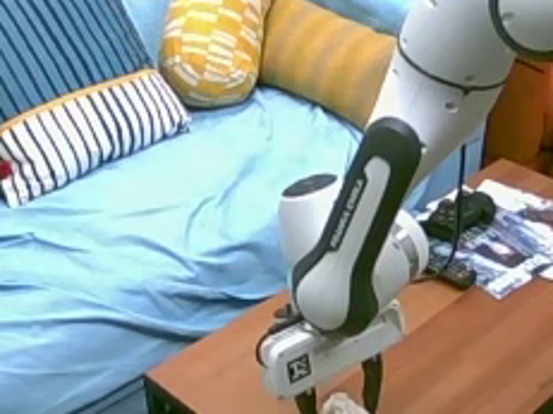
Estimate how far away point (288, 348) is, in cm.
112.7
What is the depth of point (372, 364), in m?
1.22
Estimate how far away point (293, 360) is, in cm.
114.0
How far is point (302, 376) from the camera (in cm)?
115.3
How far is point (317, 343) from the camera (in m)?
1.15
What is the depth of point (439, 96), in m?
0.88
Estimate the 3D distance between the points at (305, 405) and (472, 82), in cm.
48.7
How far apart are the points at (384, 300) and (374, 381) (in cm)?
26.3
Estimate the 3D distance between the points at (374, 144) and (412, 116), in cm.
4.5
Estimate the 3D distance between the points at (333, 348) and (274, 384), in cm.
8.9
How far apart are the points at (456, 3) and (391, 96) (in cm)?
11.1
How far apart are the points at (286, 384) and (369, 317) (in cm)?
20.5
